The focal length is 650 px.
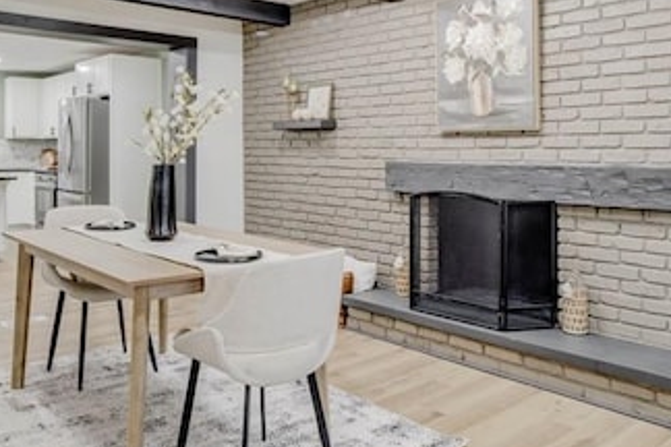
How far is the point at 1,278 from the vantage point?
5.65 meters

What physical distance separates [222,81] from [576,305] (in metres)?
3.47

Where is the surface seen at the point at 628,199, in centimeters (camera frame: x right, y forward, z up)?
(144, 325, 13)

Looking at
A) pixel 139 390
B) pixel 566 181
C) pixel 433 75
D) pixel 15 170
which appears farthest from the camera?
pixel 15 170

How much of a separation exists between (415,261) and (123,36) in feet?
9.18

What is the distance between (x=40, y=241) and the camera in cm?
287

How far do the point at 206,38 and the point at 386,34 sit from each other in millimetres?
1766

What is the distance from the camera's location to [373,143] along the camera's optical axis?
15.1 ft

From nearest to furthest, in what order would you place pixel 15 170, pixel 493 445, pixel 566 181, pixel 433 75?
pixel 493 445 < pixel 566 181 < pixel 433 75 < pixel 15 170

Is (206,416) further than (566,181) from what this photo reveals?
No

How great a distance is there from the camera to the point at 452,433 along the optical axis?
2.85 m

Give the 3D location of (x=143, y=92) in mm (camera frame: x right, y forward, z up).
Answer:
(-1936, 6345, 1336)

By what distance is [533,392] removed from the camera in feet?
10.9

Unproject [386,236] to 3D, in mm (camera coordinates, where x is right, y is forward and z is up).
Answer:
(350, 4578, -79)

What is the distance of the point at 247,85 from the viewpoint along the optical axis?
18.5ft

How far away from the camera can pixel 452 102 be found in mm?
4018

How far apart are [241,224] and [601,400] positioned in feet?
11.4

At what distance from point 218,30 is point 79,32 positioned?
1288 millimetres

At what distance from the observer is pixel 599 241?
3.46m

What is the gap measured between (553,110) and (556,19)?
501 mm

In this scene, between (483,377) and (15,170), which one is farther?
(15,170)

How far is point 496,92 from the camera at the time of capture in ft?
12.4

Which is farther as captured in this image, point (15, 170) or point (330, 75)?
point (15, 170)
